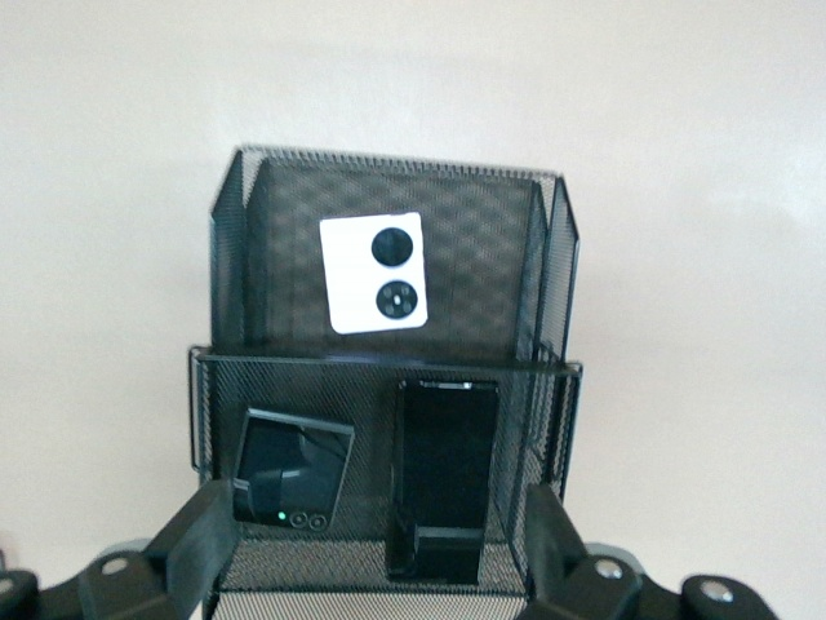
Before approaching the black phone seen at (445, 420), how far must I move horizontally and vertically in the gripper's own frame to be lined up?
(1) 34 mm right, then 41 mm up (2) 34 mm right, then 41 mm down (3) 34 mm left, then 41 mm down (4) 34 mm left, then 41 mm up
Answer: (2) 34 mm right, then 41 mm down
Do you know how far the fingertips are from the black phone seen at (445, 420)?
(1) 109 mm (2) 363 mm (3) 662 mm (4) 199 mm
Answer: (4) 199 mm
